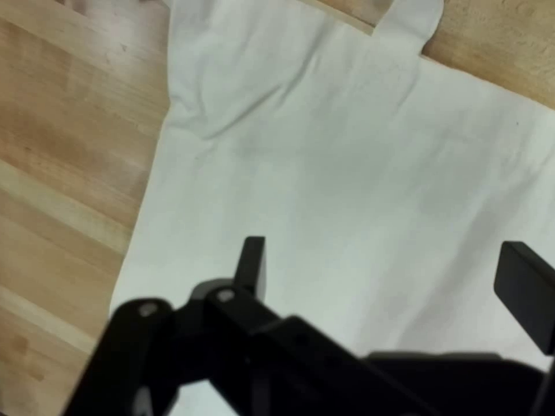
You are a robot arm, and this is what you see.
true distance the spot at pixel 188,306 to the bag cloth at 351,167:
12.7cm
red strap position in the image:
No red strap in view
